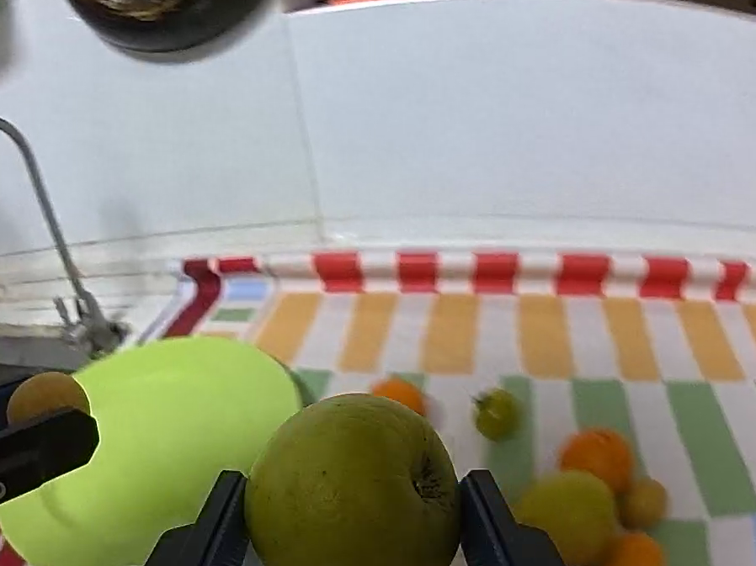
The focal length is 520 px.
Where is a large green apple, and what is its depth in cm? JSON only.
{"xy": [354, 513], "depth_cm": 9.4}
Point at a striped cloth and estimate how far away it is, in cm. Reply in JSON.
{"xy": [726, 353], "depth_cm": 32.1}
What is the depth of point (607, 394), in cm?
31.2
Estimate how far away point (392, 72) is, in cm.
36.2
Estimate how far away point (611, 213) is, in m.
0.386
